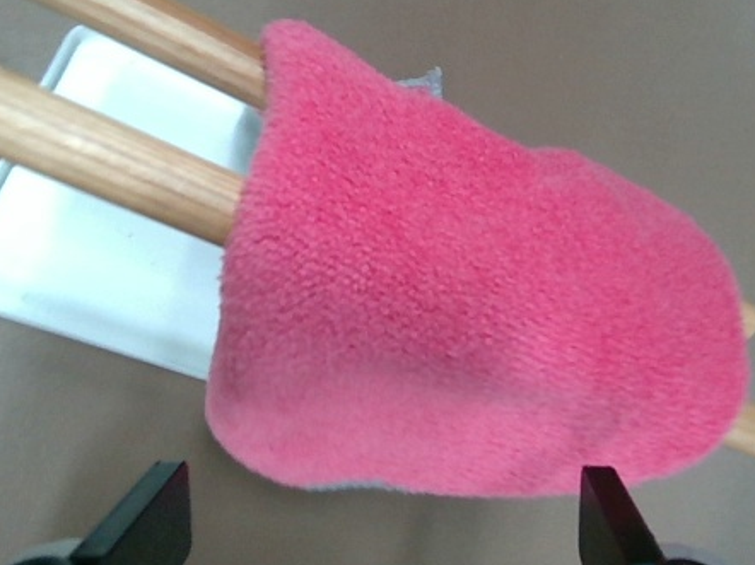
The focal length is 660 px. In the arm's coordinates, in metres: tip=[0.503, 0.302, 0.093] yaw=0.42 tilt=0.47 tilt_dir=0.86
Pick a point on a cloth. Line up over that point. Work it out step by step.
Cloth: pixel (458, 308)
Going straight down, the gripper lands at: (369, 467)
Gap right in the picture ≈ 0.003 m
Gap up in the picture ≈ 0.043 m
Picture right, in the arm's axes = (cos(yaw), sin(yaw)) = (cos(0.42), sin(0.42)) = (0.913, 0.408)
Picture up, in the arm's axes = (-sin(yaw), cos(yaw)) = (-0.408, 0.913)
Move = gap right × picture right + gap up × picture up = 0.003 × (0.913, 0.408) + 0.043 × (-0.408, 0.913) = (-0.015, 0.040) m
Target = tip + move = (0.503, 0.302) + (-0.015, 0.040) = (0.488, 0.342) m
Distance to move = √((-0.015)² + 0.040²) = 0.043 m
Lined up before moving (within 0.02 m)? 0.043 ≥ 0.02, so no
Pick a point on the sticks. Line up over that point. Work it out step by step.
Sticks: pixel (65, 128)
Going straight down, the gripper lands at: (369, 467)
Gap right in the picture ≈ -0.070 m
Gap up in the picture ≈ 0.075 m
Picture right, in the arm's axes = (cos(yaw), sin(yaw)) = (cos(0.42), sin(0.42)) = (0.913, 0.408)
Picture up, in the arm's axes = (-sin(yaw), cos(yaw)) = (-0.408, 0.913)
Move = gap right × picture right + gap up × picture up = -0.070 × (0.913, 0.408) + 0.075 × (-0.408, 0.913) = (-0.095, 0.040) m
Target = tip + move = (0.503, 0.302) + (-0.095, 0.040) = (0.408, 0.342) m
Distance to move = √((-0.095)² + 0.040²) = 0.103 m
Lined up before moving (within 0.02 m)? 0.103 ≥ 0.02, so no
